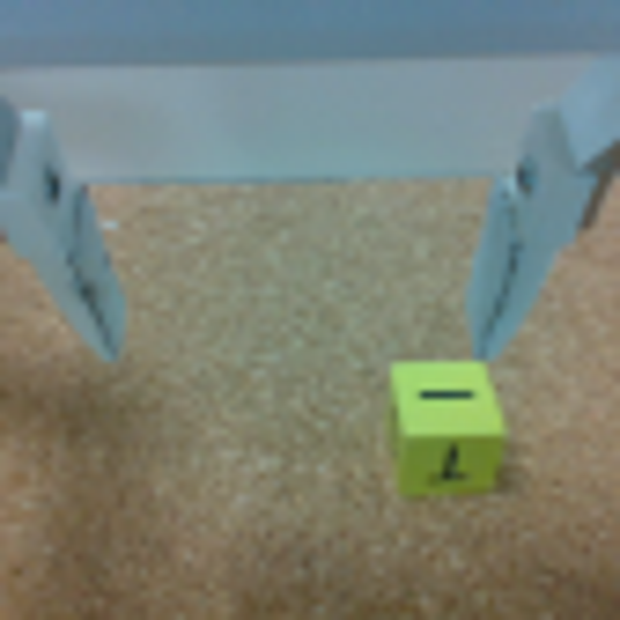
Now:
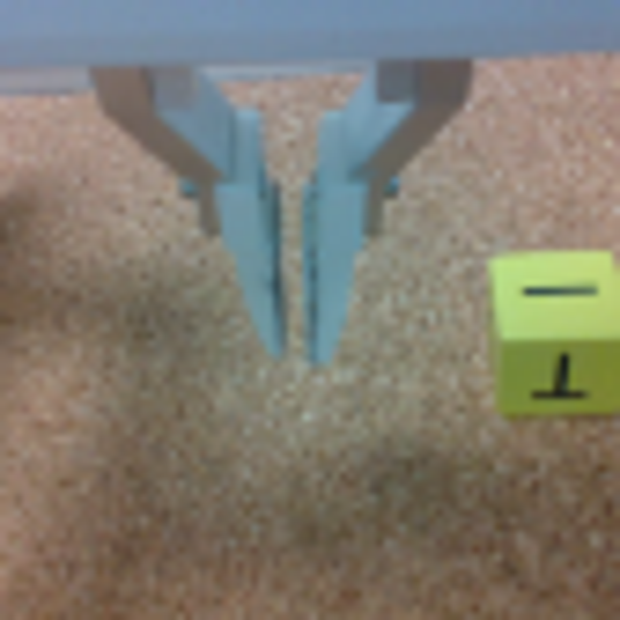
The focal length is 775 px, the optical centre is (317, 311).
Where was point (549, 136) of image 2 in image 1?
[422, 253]
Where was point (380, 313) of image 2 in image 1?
[294, 407]
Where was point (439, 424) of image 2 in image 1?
[351, 505]
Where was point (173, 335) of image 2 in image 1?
[107, 428]
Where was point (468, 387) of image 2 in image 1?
[373, 472]
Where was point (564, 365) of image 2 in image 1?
[453, 455]
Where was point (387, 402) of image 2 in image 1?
[306, 486]
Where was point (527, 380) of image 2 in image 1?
[424, 467]
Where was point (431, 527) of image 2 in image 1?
[352, 594]
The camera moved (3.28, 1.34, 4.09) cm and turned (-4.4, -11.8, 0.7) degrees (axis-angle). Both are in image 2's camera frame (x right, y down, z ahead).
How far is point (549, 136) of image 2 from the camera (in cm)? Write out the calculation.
In image 1: (422, 253)
Lens distortion: small
With the camera's turn undone = (422, 253) rotated by (4.4, 11.8, -0.7) degrees = (592, 186)
Disparity in y = 186 - 136 = 50 px
Pixels from centre = 186 - 311 = -125 px
Depth = (focal length · move down - pixels from centre · move ahead) / disparity = (775 · 1.34 - (-125) · 4.09) / 50 = (1038.5 - (-511.25)) / 50 = 1549.75 / 50 = 31.0 cm
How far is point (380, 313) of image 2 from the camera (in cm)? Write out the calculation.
In image 1: (294, 407)
Lens distortion: small
With the camera's turn undone = (294, 407) rotated by (4.4, 11.8, -0.7) degrees = (456, 347)
Disparity in x = 456 - 380 = 76 px
Pixels from centre = 456 - 317 = 139 px
Depth = (focal length · move right - pixels from centre · move ahead) / disparity = (775 · 3.28 - 139 · 4.09) / 76 = (2542 - 568.51) / 76 = 1973.49 / 76 = 26.0 cm
